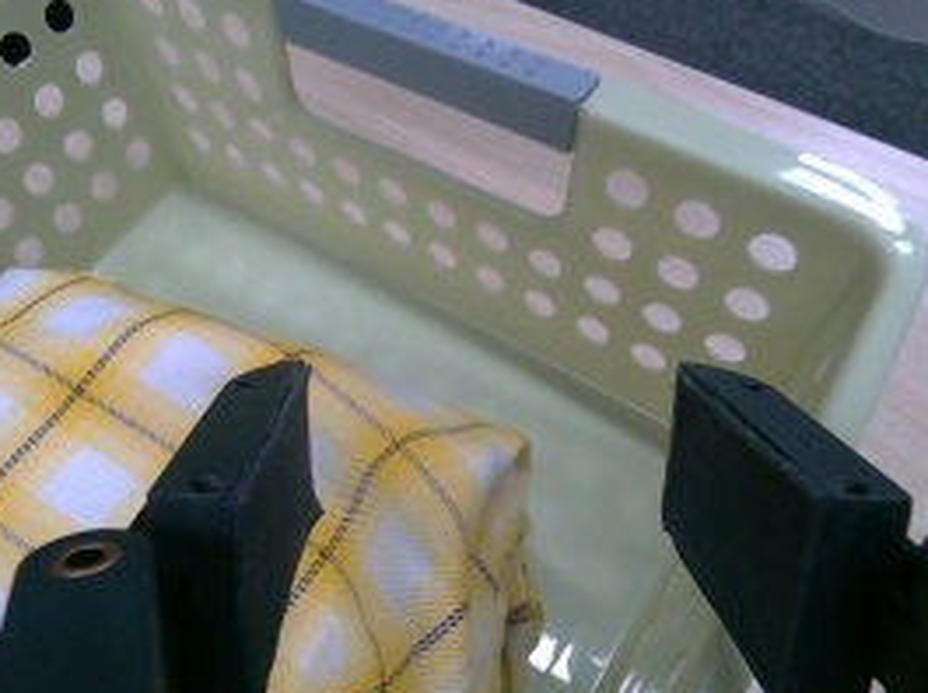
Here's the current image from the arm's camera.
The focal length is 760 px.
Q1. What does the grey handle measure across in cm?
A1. 1.4 centimeters

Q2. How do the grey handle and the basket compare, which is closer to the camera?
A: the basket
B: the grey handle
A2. B

